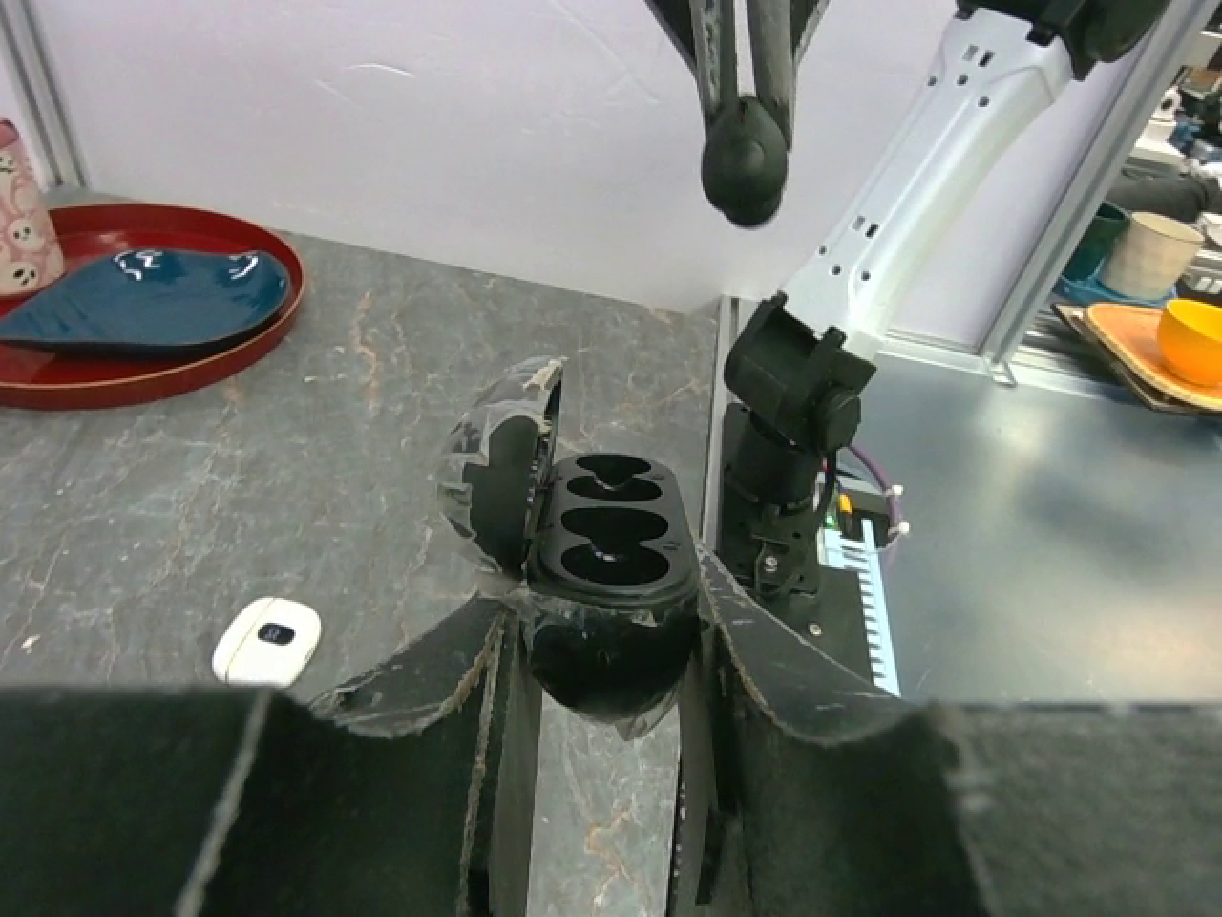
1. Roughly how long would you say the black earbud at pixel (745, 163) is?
2.2cm
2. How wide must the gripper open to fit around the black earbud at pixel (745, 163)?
1.5cm
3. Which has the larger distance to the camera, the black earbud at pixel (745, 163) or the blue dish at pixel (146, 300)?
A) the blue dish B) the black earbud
A)
